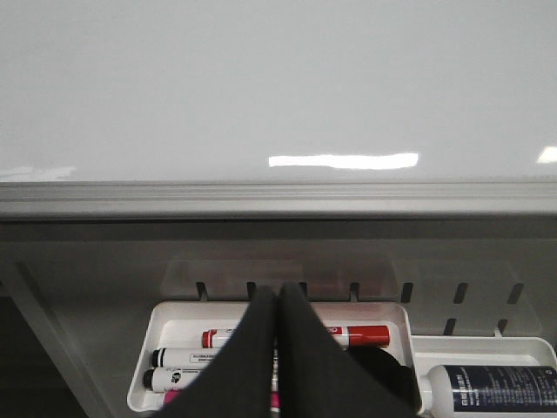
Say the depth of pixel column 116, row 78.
232 mm.

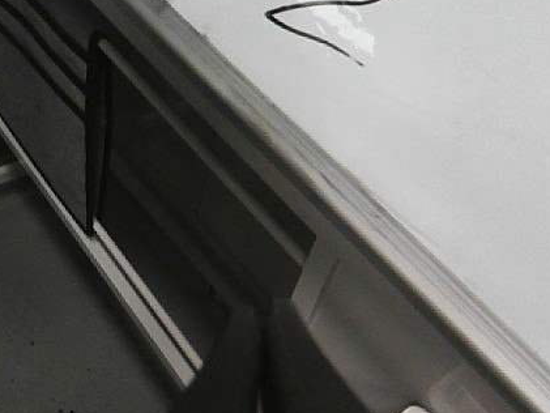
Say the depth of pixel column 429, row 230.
317 mm.

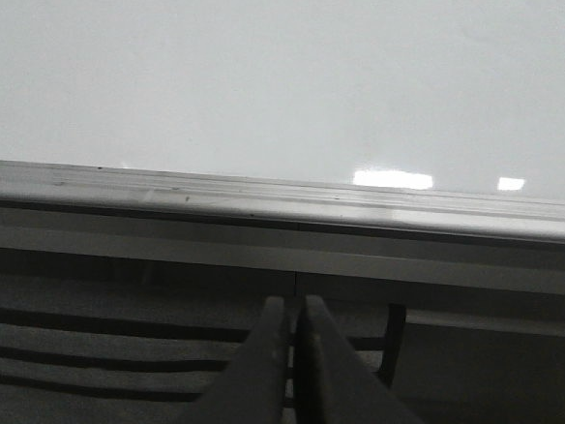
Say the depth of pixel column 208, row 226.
247 mm.

